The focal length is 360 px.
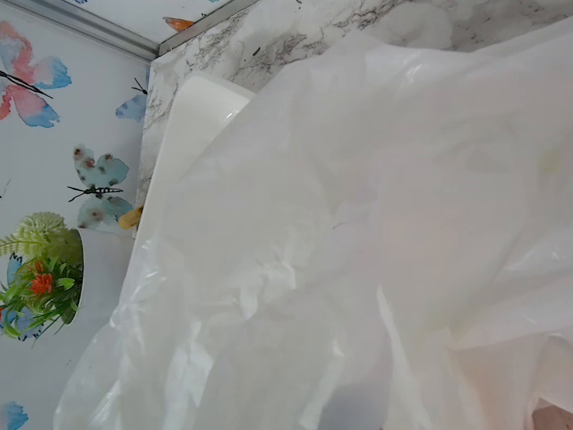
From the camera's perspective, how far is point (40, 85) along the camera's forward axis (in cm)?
68.0

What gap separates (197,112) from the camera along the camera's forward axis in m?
0.478

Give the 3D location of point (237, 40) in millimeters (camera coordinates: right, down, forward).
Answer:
(-62, -224, 513)

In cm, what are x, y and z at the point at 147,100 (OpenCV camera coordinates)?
(-25.4, -20.2, 72.8)

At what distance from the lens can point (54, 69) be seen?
690 millimetres

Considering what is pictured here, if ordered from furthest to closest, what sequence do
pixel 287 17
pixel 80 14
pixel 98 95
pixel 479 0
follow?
pixel 98 95 > pixel 80 14 > pixel 287 17 > pixel 479 0

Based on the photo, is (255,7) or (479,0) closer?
(479,0)

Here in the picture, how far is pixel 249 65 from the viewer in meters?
0.486

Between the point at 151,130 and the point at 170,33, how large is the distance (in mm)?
172

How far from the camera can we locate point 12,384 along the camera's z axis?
672 mm

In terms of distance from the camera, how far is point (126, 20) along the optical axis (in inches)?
27.08

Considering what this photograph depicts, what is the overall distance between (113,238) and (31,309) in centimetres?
12.2

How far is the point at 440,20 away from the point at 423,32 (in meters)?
0.016

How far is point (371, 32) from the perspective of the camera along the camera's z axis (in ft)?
1.104

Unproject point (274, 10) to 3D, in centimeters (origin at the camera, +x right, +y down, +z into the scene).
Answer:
(-1.1, -23.7, 45.7)

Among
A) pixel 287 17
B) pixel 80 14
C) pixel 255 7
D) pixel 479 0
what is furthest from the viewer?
pixel 80 14

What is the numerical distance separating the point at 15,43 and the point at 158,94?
21.5cm

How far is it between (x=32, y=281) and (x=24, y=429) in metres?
0.338

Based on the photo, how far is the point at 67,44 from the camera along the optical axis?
0.699 metres

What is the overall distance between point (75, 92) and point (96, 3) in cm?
14.9

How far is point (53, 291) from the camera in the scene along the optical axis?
0.507m

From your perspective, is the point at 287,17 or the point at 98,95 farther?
the point at 98,95

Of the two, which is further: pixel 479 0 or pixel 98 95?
pixel 98 95
